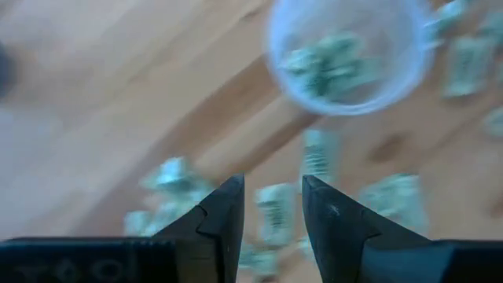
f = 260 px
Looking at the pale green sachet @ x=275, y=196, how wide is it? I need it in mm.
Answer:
31 millimeters.
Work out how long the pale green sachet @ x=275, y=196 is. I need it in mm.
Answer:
59 millimeters.
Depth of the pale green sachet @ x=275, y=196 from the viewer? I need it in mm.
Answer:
250 millimeters.
